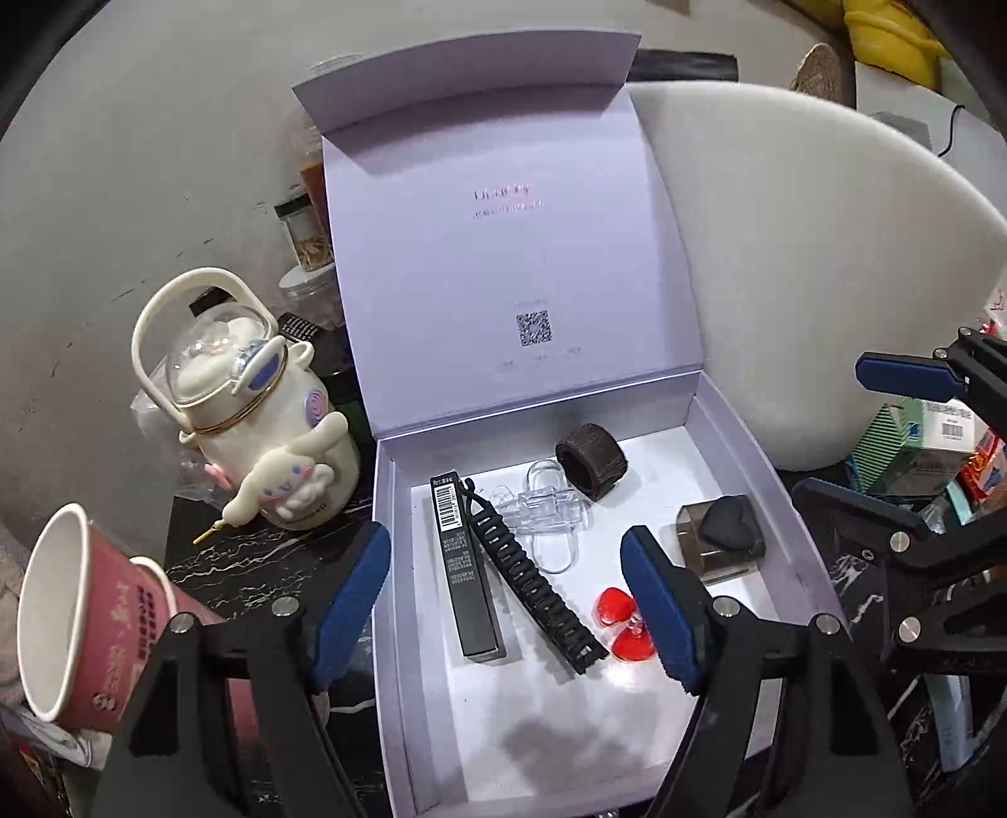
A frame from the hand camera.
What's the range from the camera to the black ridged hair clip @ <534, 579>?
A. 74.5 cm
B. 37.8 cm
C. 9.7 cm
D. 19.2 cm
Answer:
D.
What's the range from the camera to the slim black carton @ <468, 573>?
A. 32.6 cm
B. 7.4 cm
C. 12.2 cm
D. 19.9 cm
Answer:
D.
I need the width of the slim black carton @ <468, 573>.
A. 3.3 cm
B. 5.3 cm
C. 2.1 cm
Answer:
C.
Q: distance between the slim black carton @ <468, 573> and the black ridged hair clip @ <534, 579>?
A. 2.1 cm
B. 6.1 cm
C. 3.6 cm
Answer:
C.
